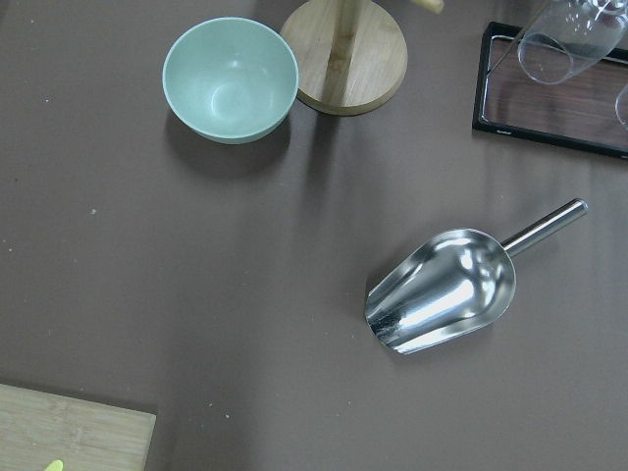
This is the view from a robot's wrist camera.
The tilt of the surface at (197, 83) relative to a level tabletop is 46 degrees.
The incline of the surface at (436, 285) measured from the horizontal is 5 degrees.
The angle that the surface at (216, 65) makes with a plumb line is 49 degrees.
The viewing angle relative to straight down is 13 degrees.
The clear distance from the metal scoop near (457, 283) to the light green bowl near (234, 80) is 180 mm.
